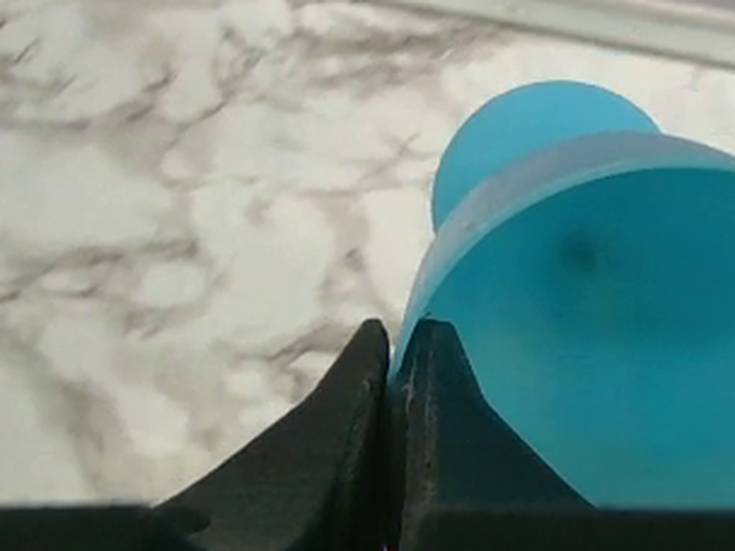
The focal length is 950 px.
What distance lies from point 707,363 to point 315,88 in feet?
1.320

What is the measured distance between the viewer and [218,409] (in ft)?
1.651

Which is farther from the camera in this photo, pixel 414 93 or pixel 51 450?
pixel 414 93

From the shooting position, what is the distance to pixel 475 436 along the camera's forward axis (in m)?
0.095

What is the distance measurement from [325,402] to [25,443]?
0.434 meters

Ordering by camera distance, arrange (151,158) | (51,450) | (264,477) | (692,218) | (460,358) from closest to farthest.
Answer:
(264,477), (460,358), (692,218), (51,450), (151,158)

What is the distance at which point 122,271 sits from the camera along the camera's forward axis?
52.1 centimetres

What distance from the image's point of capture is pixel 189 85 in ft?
1.794

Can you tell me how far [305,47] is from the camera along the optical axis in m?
0.552

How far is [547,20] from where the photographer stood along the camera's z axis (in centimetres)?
55.8

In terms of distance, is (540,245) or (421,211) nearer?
(540,245)

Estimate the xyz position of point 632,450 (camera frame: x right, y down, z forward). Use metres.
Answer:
(0.049, 0.033, 0.175)

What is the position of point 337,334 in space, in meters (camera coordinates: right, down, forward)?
(-0.015, 0.031, 0.511)

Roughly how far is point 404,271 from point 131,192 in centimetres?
15.7

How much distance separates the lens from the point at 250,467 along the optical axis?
0.090m

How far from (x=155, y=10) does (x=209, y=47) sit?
0.040 m

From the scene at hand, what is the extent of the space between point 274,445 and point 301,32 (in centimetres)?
48.7

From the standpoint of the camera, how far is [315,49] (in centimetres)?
55.2

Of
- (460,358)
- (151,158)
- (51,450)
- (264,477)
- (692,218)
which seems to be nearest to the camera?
(264,477)

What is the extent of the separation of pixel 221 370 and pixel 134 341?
49 mm

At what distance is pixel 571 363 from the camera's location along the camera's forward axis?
0.600 feet

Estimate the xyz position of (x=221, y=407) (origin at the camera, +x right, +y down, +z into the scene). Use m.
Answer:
(-0.075, 0.068, 0.503)
